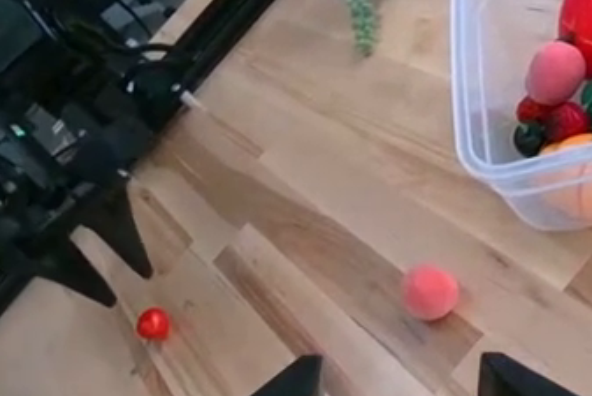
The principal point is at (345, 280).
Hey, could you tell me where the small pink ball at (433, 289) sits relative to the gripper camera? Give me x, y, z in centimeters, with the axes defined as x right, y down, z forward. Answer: [4.4, 0.6, 32.7]
